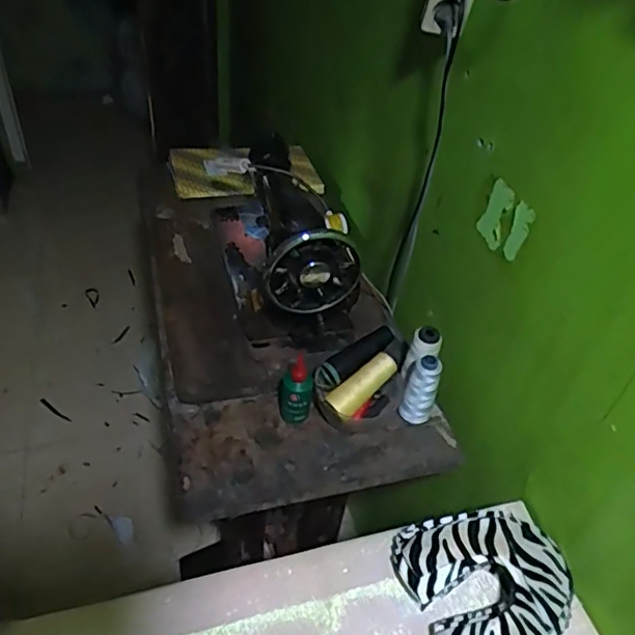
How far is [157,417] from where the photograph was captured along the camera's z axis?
1.761 metres

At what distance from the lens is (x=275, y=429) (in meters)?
0.827

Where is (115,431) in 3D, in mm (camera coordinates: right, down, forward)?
(-595, 335, 1727)

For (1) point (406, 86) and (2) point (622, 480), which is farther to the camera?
(1) point (406, 86)

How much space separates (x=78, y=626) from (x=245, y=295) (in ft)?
1.787

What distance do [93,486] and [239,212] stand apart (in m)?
0.888

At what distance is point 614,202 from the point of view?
1.892 feet

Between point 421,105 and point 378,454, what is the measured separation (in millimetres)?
553

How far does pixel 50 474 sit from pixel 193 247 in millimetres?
923

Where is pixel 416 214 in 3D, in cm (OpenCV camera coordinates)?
(16.0, -16.7, 94.7)

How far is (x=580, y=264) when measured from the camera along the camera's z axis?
0.629 m

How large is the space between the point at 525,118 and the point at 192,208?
0.743 metres

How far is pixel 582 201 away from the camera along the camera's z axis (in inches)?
24.35

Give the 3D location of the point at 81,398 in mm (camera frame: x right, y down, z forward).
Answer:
(-725, 250, 1801)

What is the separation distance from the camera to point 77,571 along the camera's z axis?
4.801ft

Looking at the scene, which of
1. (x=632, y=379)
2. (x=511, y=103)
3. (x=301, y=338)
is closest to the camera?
(x=632, y=379)

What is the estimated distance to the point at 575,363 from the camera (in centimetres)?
65.9

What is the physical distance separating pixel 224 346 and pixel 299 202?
0.258 meters

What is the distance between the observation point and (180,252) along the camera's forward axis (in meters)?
1.061

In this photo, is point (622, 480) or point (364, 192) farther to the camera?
point (364, 192)

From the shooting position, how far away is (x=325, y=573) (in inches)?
26.72

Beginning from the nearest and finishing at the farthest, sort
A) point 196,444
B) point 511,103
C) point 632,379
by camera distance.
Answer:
point 632,379, point 511,103, point 196,444

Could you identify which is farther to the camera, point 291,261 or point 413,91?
point 413,91
